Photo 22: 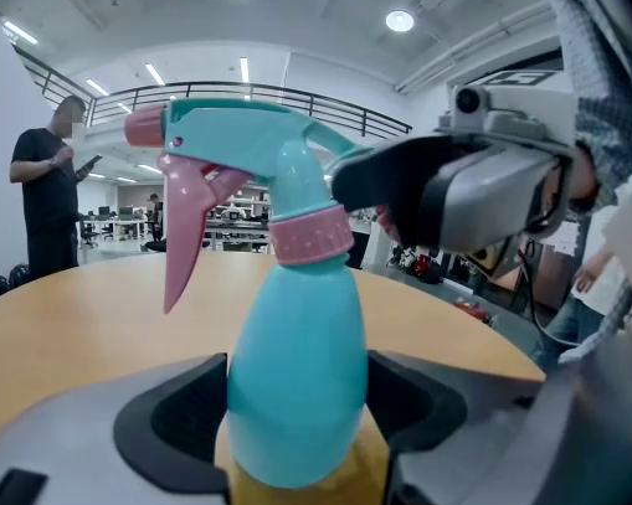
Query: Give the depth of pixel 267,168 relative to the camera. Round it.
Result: 7 cm.
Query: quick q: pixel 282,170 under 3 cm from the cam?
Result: Nope.
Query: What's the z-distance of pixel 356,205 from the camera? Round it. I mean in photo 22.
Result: 11 cm.
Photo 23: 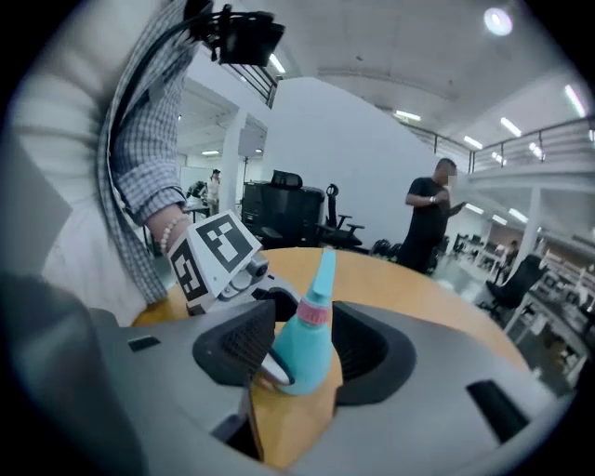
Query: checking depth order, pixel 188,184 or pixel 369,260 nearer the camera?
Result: Pixel 369,260.
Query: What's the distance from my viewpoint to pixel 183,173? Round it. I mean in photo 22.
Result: 7 cm.
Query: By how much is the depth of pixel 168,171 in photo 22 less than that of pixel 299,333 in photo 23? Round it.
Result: 4 cm.
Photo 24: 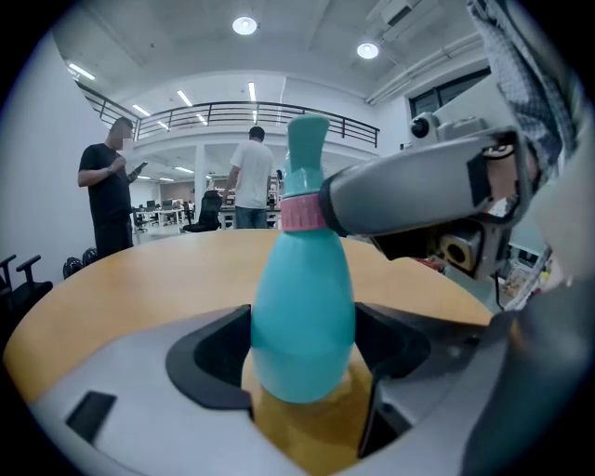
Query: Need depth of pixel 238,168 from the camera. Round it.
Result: 115 cm.
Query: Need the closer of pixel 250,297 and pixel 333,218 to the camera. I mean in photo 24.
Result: Pixel 333,218.
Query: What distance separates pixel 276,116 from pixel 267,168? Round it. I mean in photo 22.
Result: 3 cm.
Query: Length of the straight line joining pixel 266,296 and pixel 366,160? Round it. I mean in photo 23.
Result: 271 cm.
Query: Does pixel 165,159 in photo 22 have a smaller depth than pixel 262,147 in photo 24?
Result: Yep.
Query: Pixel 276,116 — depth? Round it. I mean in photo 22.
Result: 7 cm.
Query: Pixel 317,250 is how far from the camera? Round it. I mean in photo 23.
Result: 63 cm.
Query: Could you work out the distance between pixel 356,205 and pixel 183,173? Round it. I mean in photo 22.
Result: 9 cm.
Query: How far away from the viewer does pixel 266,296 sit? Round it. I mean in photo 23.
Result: 17 cm.
